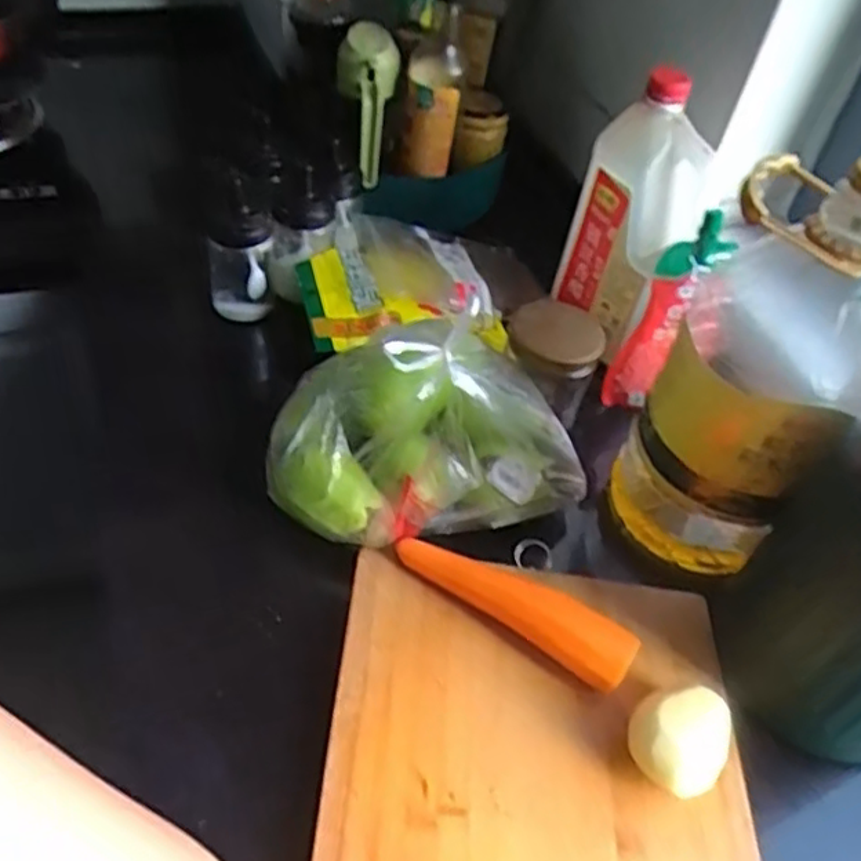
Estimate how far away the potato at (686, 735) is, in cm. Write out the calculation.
Opposite edges: (683, 687), (683, 799)
Physical size: about 7.3 cm
Apparent size = 799 - 687 = 112 px
Focal length: about 800 px
Distance from the camera = focal length * physical size / apparent size = 800 * 7.3 / 112 = 52.1 cm
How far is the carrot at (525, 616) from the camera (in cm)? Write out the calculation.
Opposite edges: (406, 538), (625, 676)
Physical size: about 19.0 cm
Apparent size = sqrt((625 - 406)^2 + (676 - 538)^2) = 259 px
Distance from the camera = focal length * physical size / apparent size = 800 * 19.0 / 259 = 58.7 cm
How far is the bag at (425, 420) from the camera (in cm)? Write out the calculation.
Opposite edges: (265, 472), (585, 474)
Physical size: about 25.0 cm
Apparent size = sqrt((585 - 265)^2 + (474 - 472)^2) = 320 px
Distance from the camera = focal length * physical size / apparent size = 800 * 25.0 / 320 = 62.5 cm
